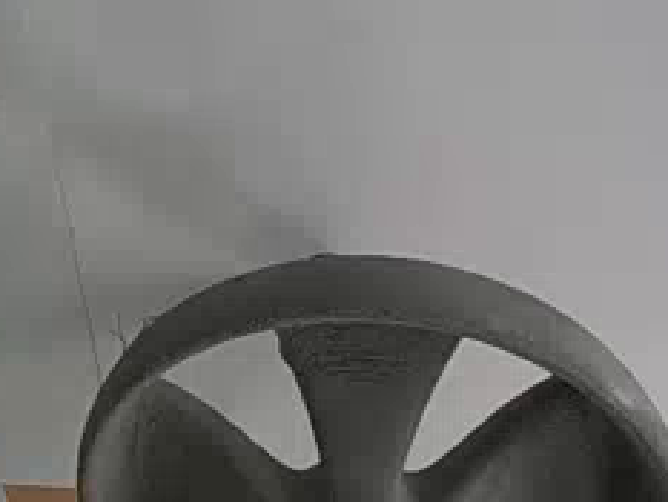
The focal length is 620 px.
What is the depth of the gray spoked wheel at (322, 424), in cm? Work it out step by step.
Real size ~ 24.0 cm
Endpoints: (90, 424), (660, 424)
Size in pixels = 660 - 90 = 570 px
Distance from the camera = focal length * real size / size in pixels = 620 * 24.0 / 570 = 26.1 cm
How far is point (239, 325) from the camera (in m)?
0.24
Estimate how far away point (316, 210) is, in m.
0.46
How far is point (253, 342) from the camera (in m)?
0.54
